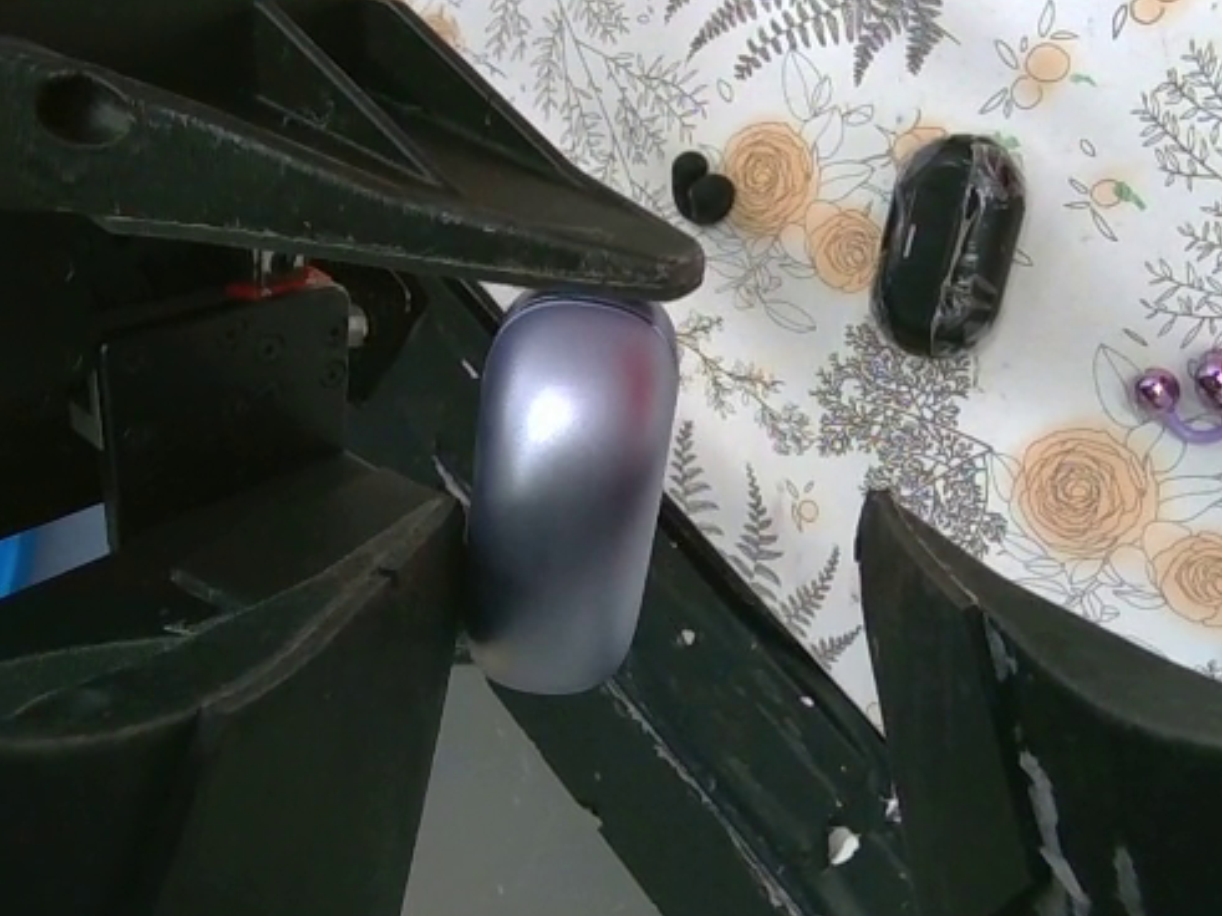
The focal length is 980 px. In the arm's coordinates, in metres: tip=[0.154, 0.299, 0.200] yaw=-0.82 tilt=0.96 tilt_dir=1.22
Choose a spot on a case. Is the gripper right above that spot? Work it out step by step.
Case: pixel (576, 489)
Going straight down, the gripper lands at: (664, 522)
Offset right in the image ≈ 0.000 m
Offset up in the image ≈ 0.008 m
Image right, in the arm's axes = (cos(yaw), sin(yaw)) = (cos(-0.82), sin(-0.82)) = (0.682, -0.731)
Image up, in the arm's axes = (-sin(yaw), cos(yaw)) = (0.731, 0.682)
Move = offset right · image right + offset up · image up = 0.000 · (0.682, -0.731) + 0.008 · (0.731, 0.682) = (0.006, 0.005) m
Goal = tip + move = (0.154, 0.299) + (0.006, 0.005) = (0.160, 0.304) m
Distance to move = √(0.006² + 0.005²) = 0.008 m
Lined up (within 0.02 m)? 0.008 < 0.02, so yes
